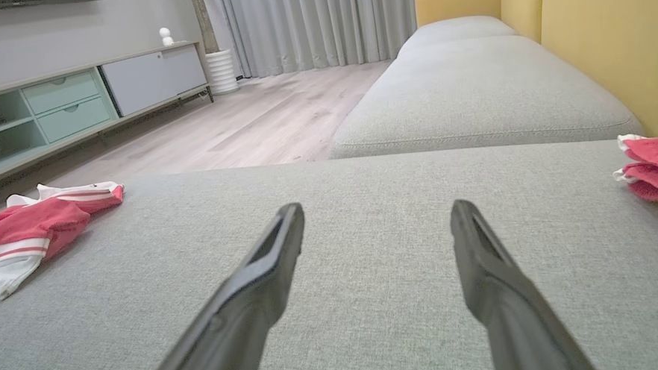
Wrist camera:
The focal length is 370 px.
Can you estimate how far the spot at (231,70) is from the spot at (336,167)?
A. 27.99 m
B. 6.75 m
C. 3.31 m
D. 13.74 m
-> C
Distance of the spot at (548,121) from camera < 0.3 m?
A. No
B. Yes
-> A
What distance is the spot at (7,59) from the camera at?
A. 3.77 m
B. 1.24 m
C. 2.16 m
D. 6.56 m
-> C
